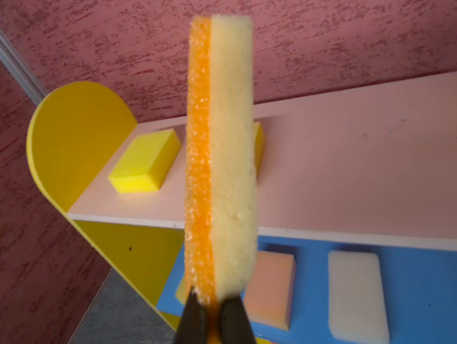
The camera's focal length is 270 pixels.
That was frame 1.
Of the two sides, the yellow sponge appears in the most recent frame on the left.
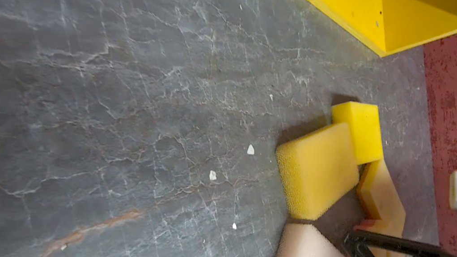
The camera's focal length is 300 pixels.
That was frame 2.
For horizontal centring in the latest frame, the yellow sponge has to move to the left.
